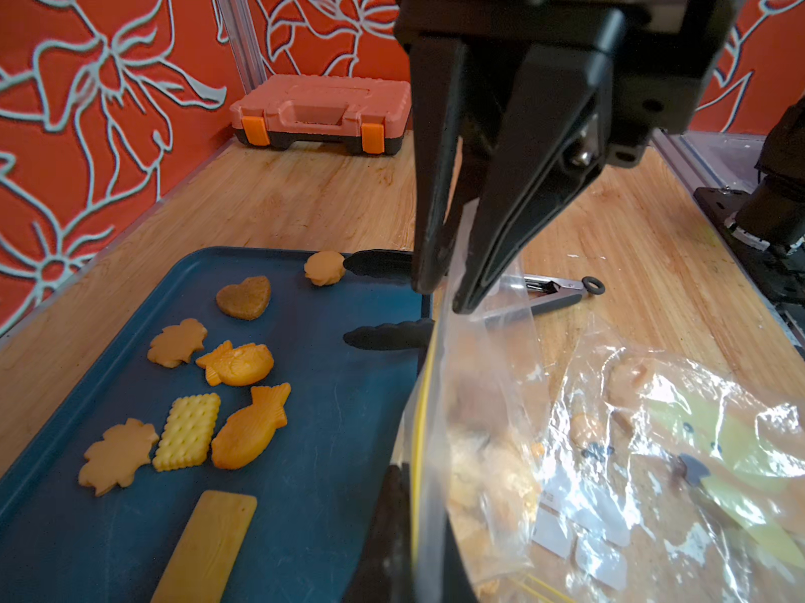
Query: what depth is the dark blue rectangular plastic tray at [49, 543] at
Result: 20.1 centimeters
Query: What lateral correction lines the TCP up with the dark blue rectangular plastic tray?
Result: left 21.9 centimeters
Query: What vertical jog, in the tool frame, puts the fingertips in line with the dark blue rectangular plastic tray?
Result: down 12.9 centimeters
